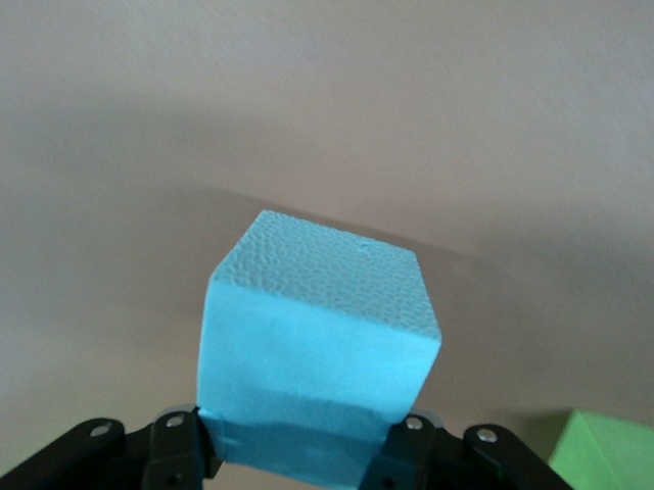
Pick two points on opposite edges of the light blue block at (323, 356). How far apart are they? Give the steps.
Real size ~ 5.7 cm
Edge pixels: (203, 323), (421, 383)
Apparent size = sqrt((421 - 203)**2 + (383 - 323)**2) = 226 px
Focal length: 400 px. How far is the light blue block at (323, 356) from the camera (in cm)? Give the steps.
Distance from the camera = focal length * real size / apparent size = 400 * 5.7 / 226 = 10.1 cm
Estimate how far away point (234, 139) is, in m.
0.200
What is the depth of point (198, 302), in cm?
23.2
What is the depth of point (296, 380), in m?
0.101
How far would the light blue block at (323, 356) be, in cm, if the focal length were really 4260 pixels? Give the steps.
Distance from the camera = focal length * real size / apparent size = 4260 * 5.7 / 226 = 107.4 cm
